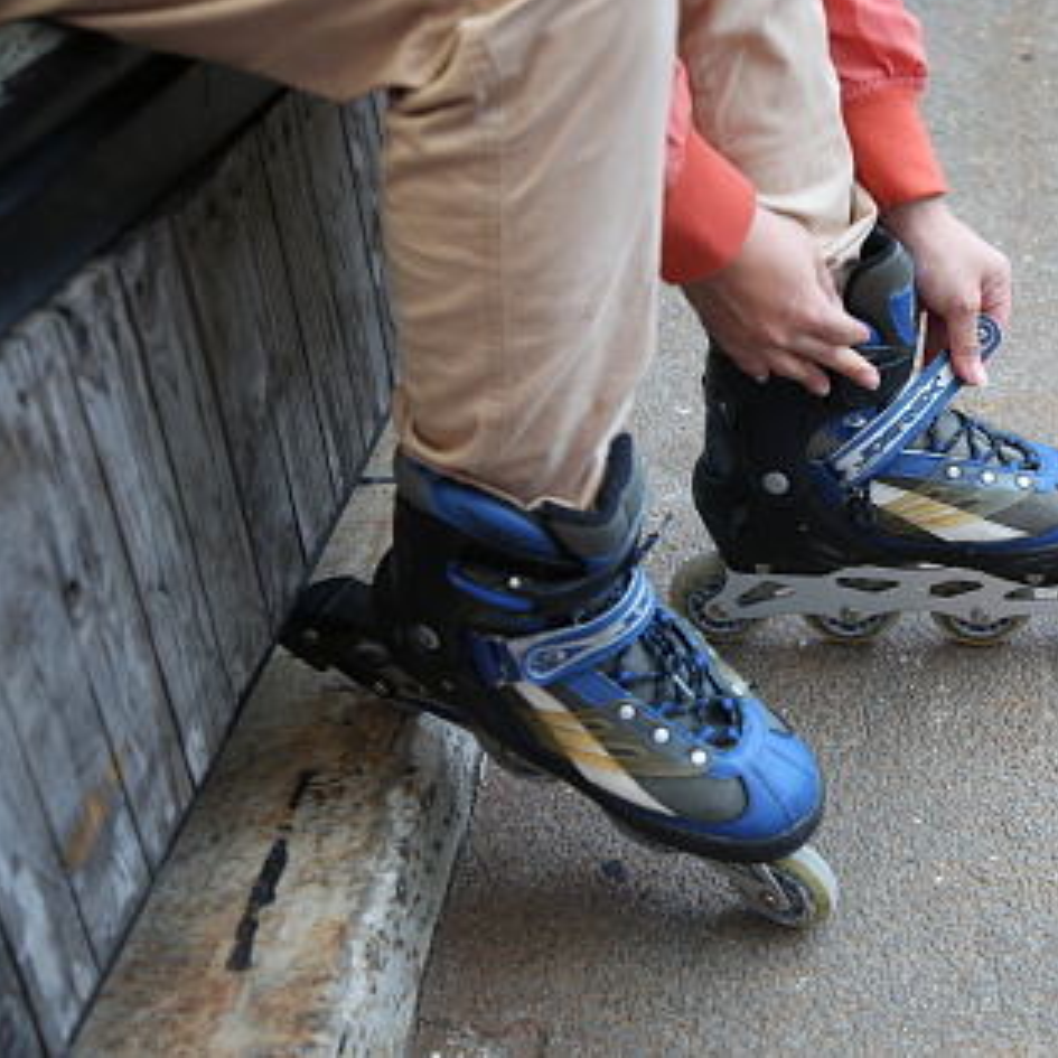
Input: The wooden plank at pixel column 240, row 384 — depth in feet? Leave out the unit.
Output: 5.4
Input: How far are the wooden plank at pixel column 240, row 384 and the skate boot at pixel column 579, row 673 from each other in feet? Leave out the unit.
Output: 0.9
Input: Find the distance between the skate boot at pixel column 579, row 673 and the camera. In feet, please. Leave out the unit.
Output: 5.4
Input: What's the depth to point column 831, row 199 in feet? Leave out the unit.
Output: 5.7
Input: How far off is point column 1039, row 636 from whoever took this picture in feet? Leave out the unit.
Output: 6.5
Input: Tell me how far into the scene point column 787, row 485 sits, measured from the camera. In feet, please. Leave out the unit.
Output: 6.0
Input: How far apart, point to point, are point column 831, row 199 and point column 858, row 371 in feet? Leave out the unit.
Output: 0.4
